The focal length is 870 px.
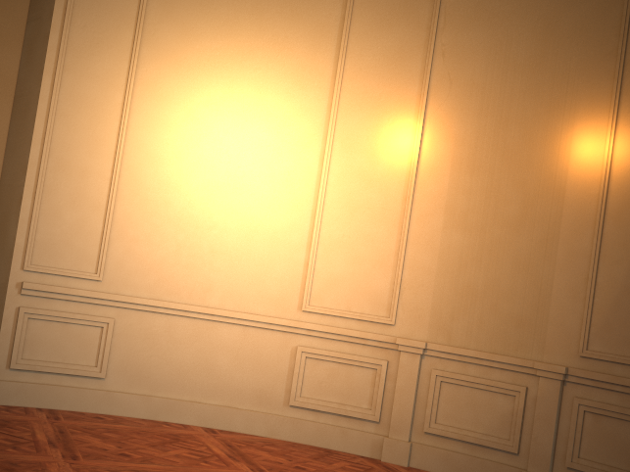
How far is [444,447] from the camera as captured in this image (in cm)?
611

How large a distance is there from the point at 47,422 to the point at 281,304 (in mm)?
1881

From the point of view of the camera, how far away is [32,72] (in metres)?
6.40

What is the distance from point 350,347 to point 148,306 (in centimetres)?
153

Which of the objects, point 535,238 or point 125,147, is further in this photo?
point 125,147

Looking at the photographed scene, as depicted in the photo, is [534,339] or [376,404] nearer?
[534,339]

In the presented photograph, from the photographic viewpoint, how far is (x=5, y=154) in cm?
659

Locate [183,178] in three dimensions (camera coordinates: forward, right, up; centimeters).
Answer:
(656, -100, 43)

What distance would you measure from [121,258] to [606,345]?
11.3 feet

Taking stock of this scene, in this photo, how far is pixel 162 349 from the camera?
649 cm

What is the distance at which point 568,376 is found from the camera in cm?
566

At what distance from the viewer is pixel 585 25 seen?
596 centimetres

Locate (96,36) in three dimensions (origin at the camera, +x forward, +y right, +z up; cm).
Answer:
(639, -162, 148)

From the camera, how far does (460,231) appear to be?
624 centimetres

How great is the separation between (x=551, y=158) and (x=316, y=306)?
1984 mm

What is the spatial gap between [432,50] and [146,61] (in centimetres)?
214

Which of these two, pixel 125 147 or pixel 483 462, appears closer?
pixel 483 462

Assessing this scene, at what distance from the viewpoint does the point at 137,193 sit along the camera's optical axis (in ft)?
21.3

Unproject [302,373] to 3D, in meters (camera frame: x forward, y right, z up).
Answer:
(6.47, -0.10, -1.03)

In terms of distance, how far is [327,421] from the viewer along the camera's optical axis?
6421mm

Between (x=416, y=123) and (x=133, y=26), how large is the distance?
224cm
